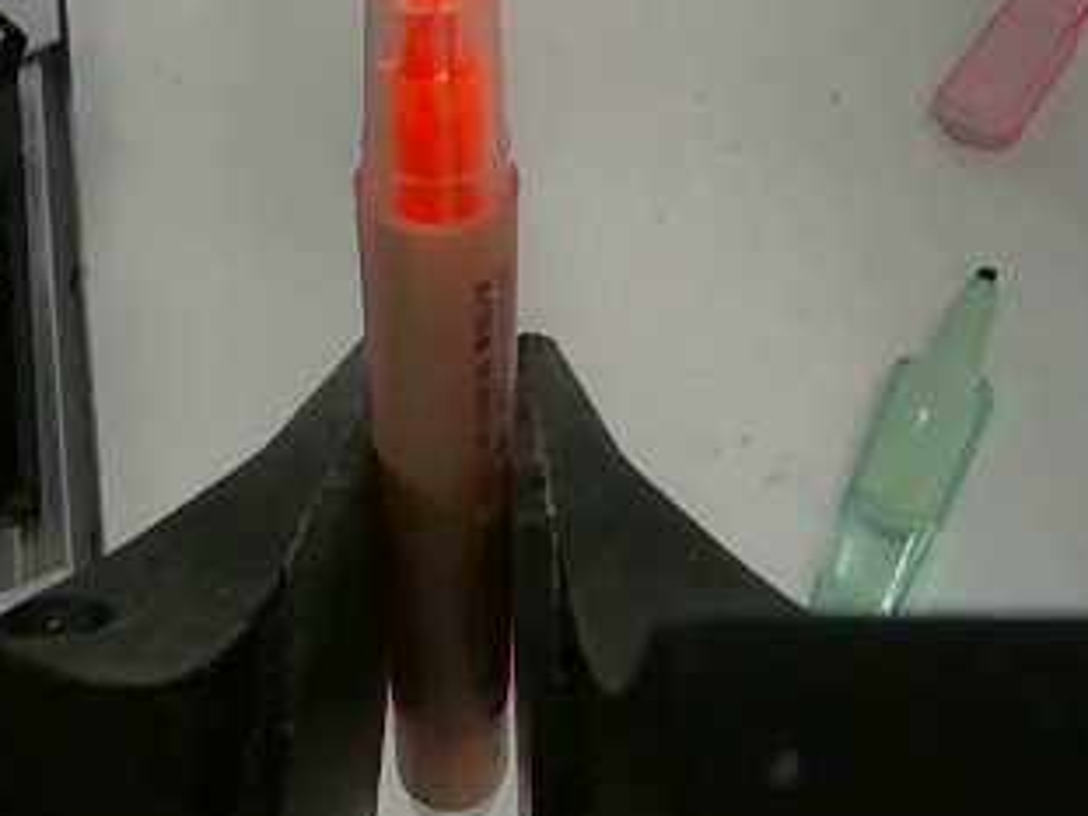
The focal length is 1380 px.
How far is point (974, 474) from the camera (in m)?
0.358
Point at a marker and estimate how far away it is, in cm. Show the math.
Pixel: (435, 180)
Opposite edges: (365, 309), (512, 309)
Size in the image = 512 - 365 = 147 px
True size ~ 1.0 cm
Depth = focal length * true size / size in the image = 1380 * 1.0 / 147 = 9.4 cm
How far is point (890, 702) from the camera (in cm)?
3.3
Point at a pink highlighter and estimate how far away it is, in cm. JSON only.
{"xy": [995, 89], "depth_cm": 40.3}
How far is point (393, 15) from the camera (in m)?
0.083
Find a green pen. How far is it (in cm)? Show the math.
Pixel: (932, 415)
Opposite edges: (875, 427), (965, 465)
Size in the image = sqrt((965 - 875)**2 + (465 - 427)**2) = 98 px
True size ~ 2.4 cm
Depth = focal length * true size / size in the image = 1380 * 2.4 / 98 = 33.8 cm
